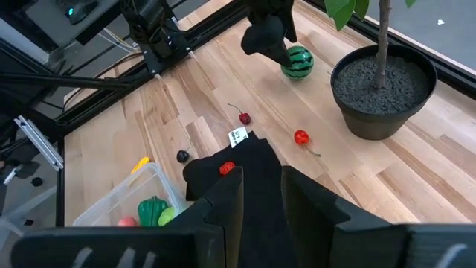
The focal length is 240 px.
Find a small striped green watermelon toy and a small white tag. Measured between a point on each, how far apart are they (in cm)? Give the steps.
Small striped green watermelon toy: at (301, 56), depth ≈ 43.8 cm
Small white tag: at (239, 134), depth ≈ 45.9 cm
Offset across the image ≈ 18.1 cm
Depth offset = 45.9 - 43.8 = 2.1 cm
Total distance = √(offset across the image² + depth offset²) = √(18.1² + 2.1²) = 18.2 cm
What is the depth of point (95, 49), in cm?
251.0
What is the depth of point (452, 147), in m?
0.330
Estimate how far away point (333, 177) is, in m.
0.364
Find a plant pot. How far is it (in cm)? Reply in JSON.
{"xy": [374, 126], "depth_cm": 32.4}
